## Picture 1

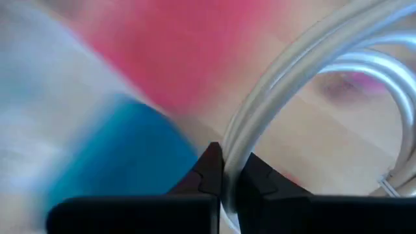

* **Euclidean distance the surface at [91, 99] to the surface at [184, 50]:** 17.6 cm
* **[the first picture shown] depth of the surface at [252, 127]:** 7.8 cm
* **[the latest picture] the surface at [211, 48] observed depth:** 30.0 cm
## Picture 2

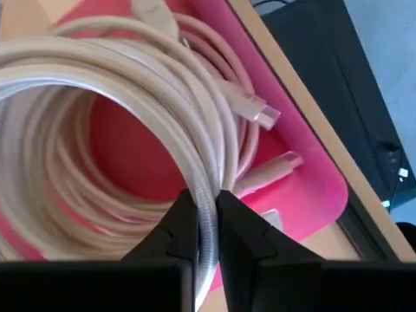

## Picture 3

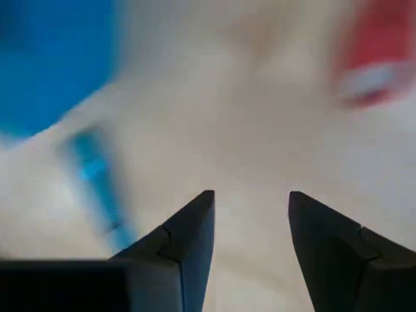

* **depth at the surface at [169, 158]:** 20.0 cm
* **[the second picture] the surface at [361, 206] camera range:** 22.1 cm
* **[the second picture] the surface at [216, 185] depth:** 10.1 cm
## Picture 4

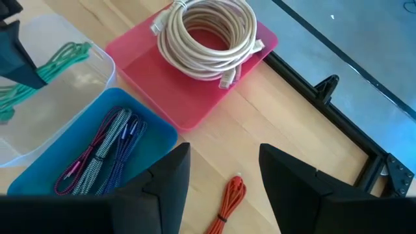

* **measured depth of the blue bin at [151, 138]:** 35.2 cm
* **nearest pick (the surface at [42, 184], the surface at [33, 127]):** The surface at [42, 184]
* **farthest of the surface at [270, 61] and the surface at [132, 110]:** The surface at [270, 61]
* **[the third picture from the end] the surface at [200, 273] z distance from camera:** 9.6 cm
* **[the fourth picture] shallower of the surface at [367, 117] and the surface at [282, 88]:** The surface at [282, 88]
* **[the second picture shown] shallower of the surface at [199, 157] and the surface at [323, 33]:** The surface at [199, 157]
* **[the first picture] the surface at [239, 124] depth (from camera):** 8.5 cm
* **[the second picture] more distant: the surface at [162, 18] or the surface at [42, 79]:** The surface at [162, 18]
